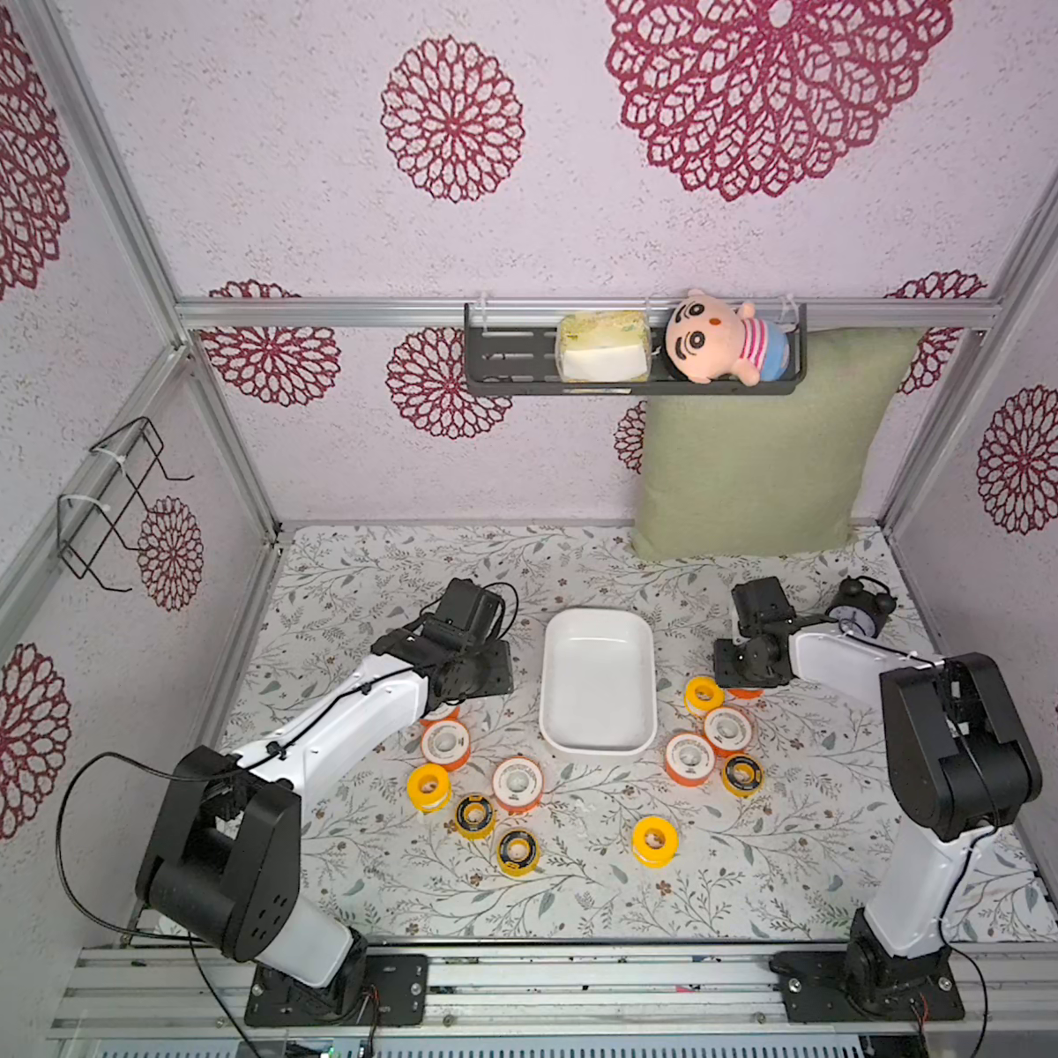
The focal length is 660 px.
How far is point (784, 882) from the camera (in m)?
0.834
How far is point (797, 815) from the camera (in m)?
0.892
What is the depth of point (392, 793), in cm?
90.9
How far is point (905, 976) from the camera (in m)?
0.654
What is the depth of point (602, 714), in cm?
97.3
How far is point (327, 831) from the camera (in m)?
0.876
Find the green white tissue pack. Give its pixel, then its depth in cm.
(593, 348), 92.2 cm
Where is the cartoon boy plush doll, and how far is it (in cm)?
(709, 340), 85.8 cm
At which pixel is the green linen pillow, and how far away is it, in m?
(720, 473), 1.032 m
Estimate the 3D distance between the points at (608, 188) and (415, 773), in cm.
82.0
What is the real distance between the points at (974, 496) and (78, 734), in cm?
131.3
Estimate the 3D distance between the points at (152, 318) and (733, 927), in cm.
112.2
